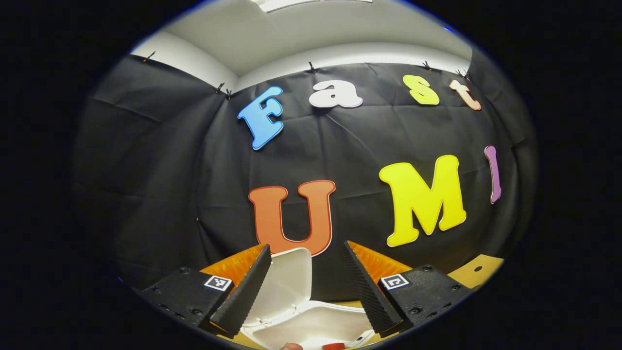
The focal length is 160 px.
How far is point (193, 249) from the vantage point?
1.327 feet

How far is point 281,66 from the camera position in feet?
4.24

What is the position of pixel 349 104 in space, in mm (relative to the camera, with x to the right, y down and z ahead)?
(153, -327, 529)

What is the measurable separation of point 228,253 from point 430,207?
0.72 metres

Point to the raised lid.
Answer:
[286, 282]

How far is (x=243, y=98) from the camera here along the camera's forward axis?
2.085 feet

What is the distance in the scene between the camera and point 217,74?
3.625ft

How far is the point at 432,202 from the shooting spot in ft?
1.28

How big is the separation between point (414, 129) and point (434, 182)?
239 millimetres

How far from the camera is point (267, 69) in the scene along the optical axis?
132.6 cm

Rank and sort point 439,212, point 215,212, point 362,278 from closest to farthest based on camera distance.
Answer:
point 362,278 → point 439,212 → point 215,212

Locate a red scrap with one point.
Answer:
[333,346]

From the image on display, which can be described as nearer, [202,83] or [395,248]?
[395,248]

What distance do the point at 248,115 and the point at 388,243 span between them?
767mm

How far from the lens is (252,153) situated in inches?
21.24

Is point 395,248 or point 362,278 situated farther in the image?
point 395,248

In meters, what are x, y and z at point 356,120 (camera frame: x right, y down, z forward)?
(0.170, -0.237, 0.507)

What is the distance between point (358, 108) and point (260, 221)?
579 millimetres

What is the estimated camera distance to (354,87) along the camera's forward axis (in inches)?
21.71
